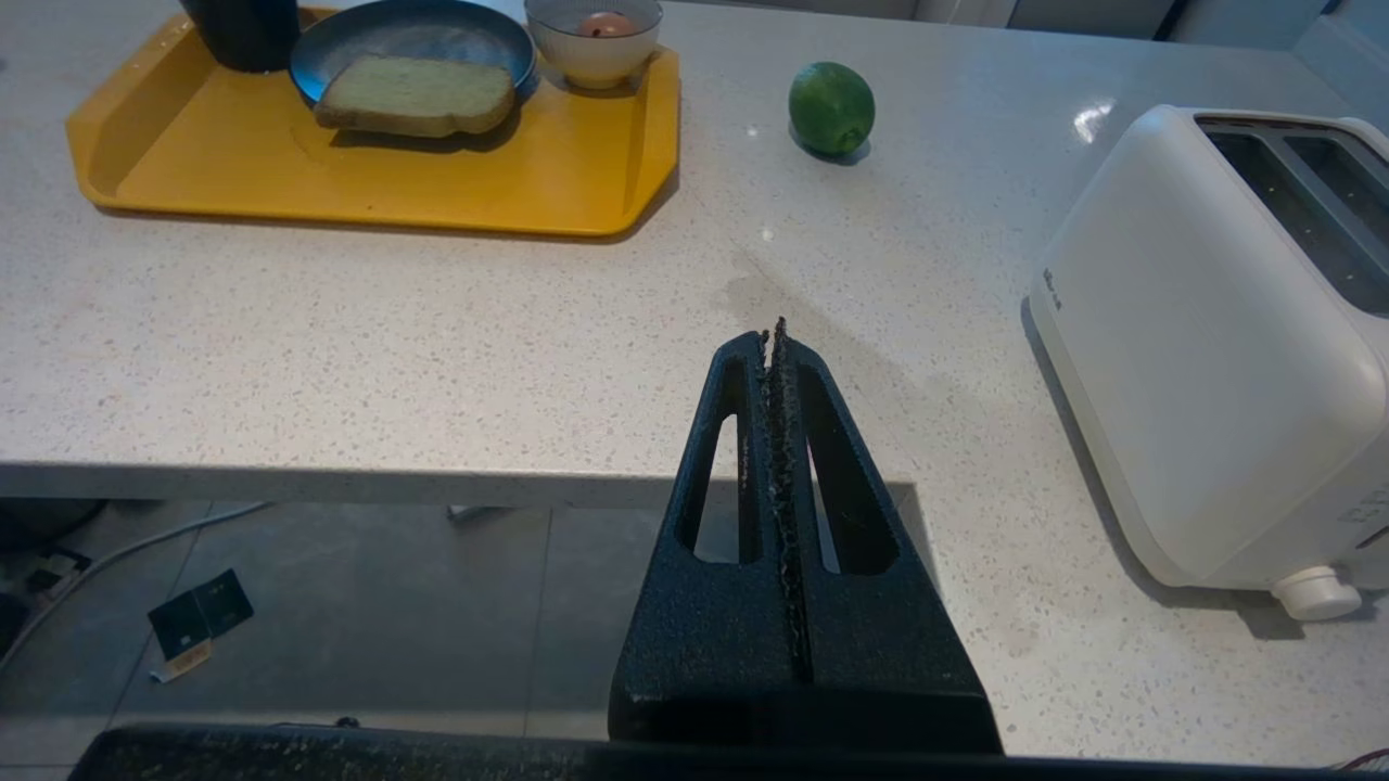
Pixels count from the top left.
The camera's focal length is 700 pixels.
> If a person described the lime as being to the left of the toaster here, did they get it right?
yes
> To help someone find the lime, should I tell them to look right of the toaster in the image?
no
> If the robot turned its wrist camera as little as possible so that the black plate @ (349, 36) ended up dead centre, would it turn right or left?
left
> If a radar at the camera scanned the scene, which of the toaster or the lime would give the shorter echo delay?
the toaster
